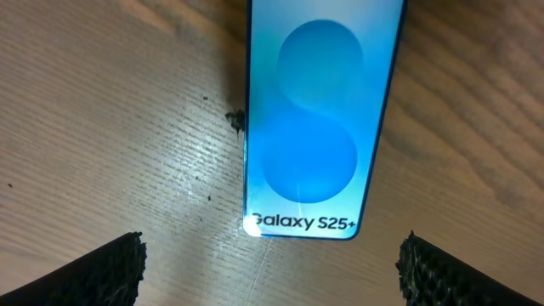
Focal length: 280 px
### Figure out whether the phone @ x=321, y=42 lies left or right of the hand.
right

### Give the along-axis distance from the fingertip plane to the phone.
around 7.5 cm

